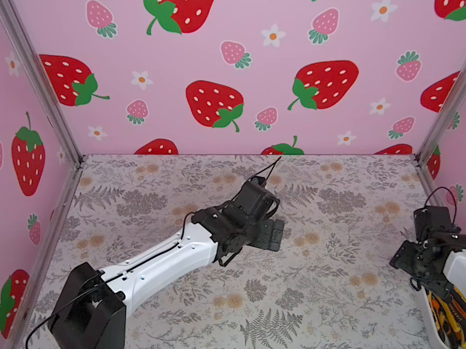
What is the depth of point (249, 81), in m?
1.05
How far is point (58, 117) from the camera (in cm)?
110.9
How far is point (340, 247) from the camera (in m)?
1.02
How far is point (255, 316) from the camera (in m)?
0.89
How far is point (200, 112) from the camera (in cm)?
114.2
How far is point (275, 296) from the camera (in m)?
0.92
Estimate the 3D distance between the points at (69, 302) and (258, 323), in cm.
52.4
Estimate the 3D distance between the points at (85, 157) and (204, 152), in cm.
40.9
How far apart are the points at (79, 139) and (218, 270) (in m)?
0.66
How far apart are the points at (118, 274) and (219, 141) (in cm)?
80.2
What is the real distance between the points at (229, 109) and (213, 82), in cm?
10.7
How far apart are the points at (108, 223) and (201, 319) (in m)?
0.40
